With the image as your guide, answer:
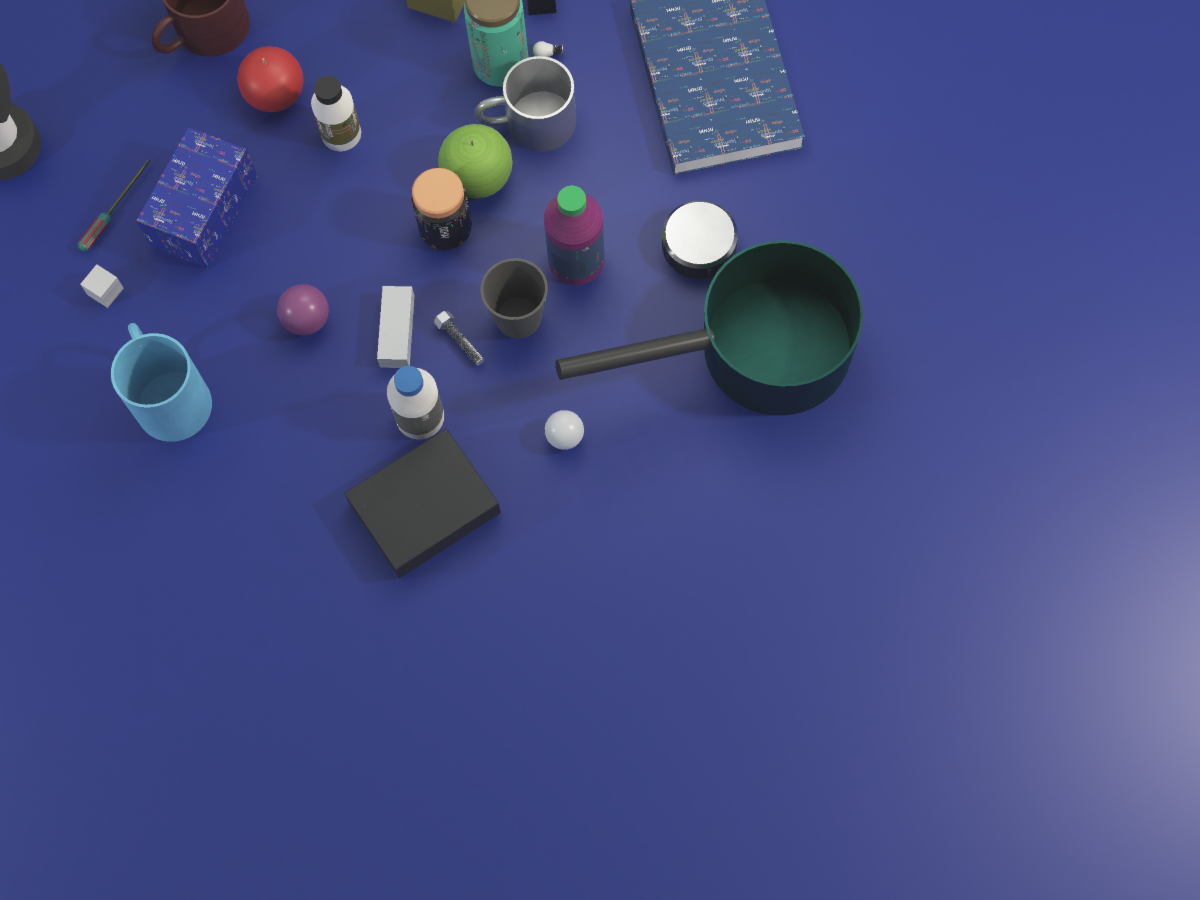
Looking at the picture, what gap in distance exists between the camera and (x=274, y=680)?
6.612 feet

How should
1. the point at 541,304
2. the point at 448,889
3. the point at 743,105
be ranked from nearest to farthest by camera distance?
1. the point at 448,889
2. the point at 541,304
3. the point at 743,105

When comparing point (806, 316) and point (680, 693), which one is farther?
point (806, 316)

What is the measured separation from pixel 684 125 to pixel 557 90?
158 millimetres

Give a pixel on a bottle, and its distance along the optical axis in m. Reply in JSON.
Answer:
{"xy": [415, 402], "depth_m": 2.018}

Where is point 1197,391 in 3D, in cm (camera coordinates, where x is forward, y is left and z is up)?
(210.0, -65.8, 6.4)

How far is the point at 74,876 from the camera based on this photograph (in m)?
1.952

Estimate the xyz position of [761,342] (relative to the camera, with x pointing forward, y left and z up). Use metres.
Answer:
(2.127, -0.180, 0.120)

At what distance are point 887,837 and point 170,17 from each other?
122.1 cm

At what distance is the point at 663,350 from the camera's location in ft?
6.628

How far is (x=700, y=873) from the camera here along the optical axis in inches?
76.33

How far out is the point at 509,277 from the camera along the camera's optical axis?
211.3 cm

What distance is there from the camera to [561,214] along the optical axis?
6.701ft

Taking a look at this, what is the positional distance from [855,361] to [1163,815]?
1.906ft

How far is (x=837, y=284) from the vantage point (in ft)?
6.864

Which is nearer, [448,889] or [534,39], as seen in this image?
[448,889]

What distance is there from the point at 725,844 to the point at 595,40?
0.954m

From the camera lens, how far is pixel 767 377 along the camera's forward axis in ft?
6.932
